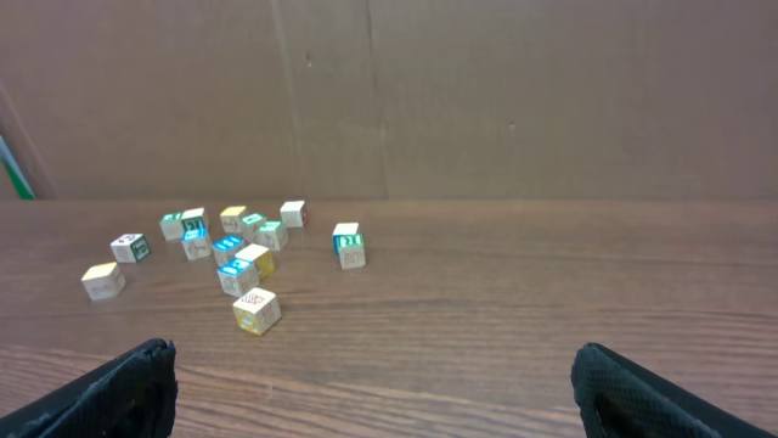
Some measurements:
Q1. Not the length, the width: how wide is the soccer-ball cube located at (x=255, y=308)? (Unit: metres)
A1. Measured across, the soccer-ball cube located at (x=255, y=308) comes to 0.046 m.

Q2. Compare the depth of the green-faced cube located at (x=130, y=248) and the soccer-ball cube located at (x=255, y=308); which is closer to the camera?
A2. Of the green-faced cube located at (x=130, y=248) and the soccer-ball cube located at (x=255, y=308), the lower depth value goes to the soccer-ball cube.

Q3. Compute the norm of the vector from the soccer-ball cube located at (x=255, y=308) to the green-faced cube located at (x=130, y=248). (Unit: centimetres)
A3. distance from the soccer-ball cube located at (x=255, y=308) to the green-faced cube located at (x=130, y=248) is roughly 27.2 cm

